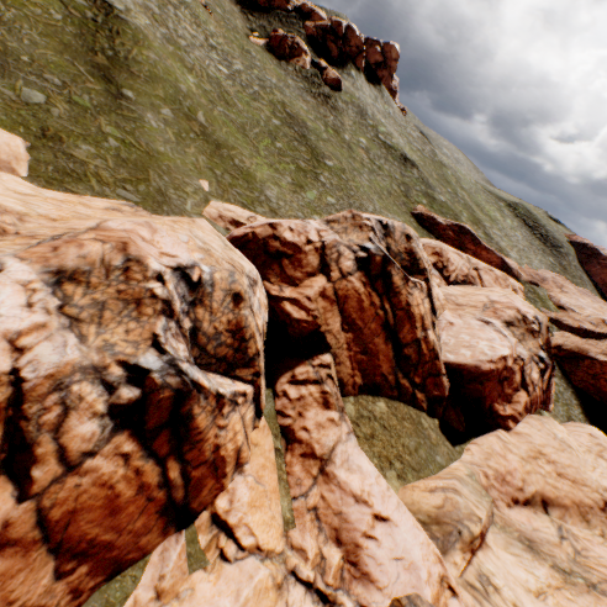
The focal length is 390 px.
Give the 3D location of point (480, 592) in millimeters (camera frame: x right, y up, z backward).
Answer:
(7383, -11978, -16462)

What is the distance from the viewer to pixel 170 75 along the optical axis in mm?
31750

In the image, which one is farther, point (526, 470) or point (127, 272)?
point (526, 470)

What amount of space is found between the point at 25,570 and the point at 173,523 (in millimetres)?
4660

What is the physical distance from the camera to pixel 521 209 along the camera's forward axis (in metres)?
76.7

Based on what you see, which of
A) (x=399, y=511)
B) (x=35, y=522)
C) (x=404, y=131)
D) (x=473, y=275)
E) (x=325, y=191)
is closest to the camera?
(x=35, y=522)

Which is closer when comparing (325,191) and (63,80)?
(63,80)

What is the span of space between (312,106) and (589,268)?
6406 centimetres

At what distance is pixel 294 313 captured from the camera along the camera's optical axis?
20.9 meters

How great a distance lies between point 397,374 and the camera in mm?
24366

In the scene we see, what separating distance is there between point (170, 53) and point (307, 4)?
133 ft

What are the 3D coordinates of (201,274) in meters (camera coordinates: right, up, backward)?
(-3.59, 1.06, -14.15)

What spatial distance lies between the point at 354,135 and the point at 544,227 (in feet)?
156

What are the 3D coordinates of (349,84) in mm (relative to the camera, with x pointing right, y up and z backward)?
(7440, 34846, -61478)

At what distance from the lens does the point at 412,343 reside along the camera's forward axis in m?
24.8

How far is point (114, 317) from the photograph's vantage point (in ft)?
38.5

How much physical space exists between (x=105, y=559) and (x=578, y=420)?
40.4 metres

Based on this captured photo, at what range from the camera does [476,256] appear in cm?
4893

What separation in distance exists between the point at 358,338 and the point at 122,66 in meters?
26.5

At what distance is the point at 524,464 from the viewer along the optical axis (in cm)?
2468

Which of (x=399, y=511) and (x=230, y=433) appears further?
(x=399, y=511)

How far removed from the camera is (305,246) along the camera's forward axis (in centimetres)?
2300

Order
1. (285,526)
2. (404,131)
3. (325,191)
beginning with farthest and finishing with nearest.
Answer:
(404,131) > (325,191) > (285,526)
